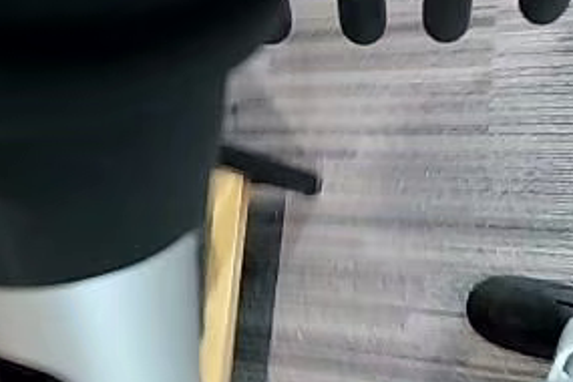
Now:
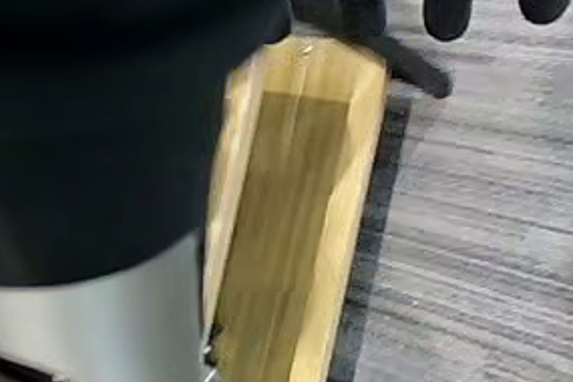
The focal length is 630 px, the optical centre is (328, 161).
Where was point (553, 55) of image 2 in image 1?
[409, 143]
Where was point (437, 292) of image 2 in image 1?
out of view
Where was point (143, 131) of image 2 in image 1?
on the gripper
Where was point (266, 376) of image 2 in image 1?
out of view
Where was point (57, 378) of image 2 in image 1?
on the gripper
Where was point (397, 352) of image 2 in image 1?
out of view
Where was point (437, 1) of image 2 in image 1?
on the gripper
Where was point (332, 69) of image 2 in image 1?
hidden
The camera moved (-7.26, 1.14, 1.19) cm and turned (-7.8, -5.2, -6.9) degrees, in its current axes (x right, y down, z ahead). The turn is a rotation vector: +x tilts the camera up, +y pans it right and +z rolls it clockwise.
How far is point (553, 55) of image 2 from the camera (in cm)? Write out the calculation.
Match in image 1: (409, 143)
Lens distortion: small
Corrected for the turn = (409, 143) rotated by (7.8, 5.2, 6.9) degrees = (476, 69)
Parallax in x = 476 - 553 = -77 px
Pixels from centre = 476 - 328 = 148 px
Depth = (focal length × move right - pixels from centre × move ahead) / parallax = (630 × (-7.26) - 148 × 1.19) / (-77) = (-4573.8 - 176.12) / (-77) = -4749.92 / (-77) = 61.7 cm
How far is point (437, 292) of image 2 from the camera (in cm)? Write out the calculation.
Match in image 1: out of view, so can't triangulate
Depth by eye ≈ 63.6 cm
